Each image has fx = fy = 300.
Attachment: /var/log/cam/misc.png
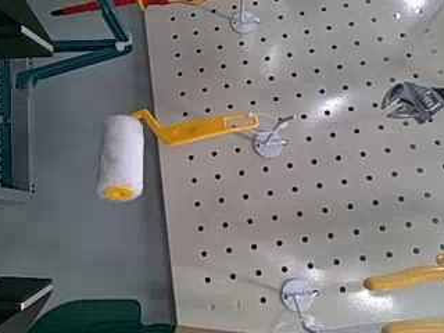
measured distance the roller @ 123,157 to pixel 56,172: 18 centimeters
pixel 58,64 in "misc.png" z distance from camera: 30 centimeters
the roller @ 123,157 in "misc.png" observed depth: 27 centimeters
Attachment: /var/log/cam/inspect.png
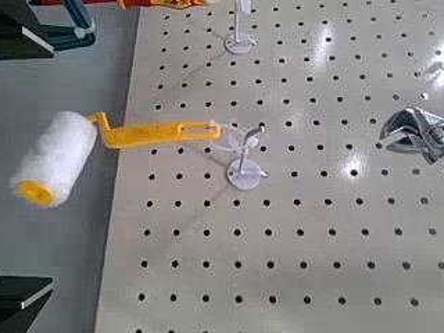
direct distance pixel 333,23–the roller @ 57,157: 35 centimeters
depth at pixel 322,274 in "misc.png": 34 centimeters
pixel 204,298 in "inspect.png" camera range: 26 centimeters
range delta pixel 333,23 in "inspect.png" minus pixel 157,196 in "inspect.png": 8 centimeters
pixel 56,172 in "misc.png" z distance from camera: 40 centimeters
